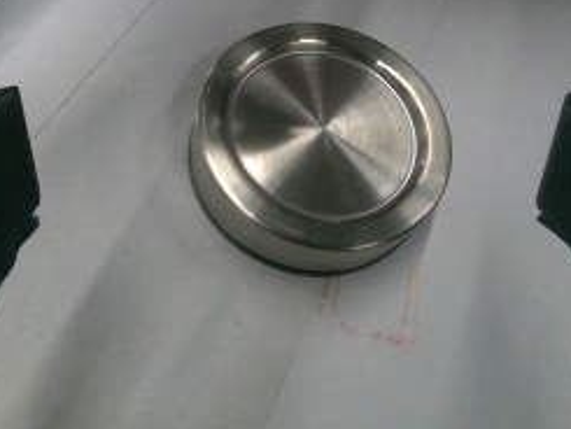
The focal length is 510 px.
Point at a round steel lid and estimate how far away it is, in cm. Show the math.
Pixel: (322, 148)
Edges: (192, 148), (448, 148)
Span in the image = 448 − 192 = 256 px
Real span ≈ 7.1 cm
Depth = focal length × real span / span in the image = 510 × 7.1 / 256 = 14.1 cm
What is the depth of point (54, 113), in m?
0.150
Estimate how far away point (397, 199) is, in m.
0.132
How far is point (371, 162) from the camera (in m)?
0.136
